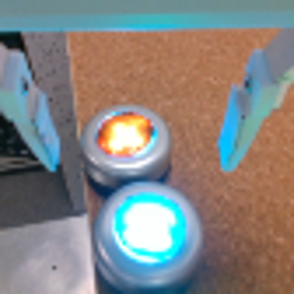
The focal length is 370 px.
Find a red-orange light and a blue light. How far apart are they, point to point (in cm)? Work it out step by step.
Red-orange light: at (124, 134), depth ~ 26.2 cm
Blue light: at (148, 229), depth ~ 21.6 cm
Offset across the image ~ 6.0 cm
Depth offset = 26.2 - 21.6 = 4.6 cm
Straight-line distance = sqrt(offset across the image**2 + depth offset**2) = sqrt(6.0**2 + 4.6**2) = 7.6 cm
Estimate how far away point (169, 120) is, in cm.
32.9
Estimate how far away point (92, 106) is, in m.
0.339
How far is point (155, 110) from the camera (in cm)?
33.7
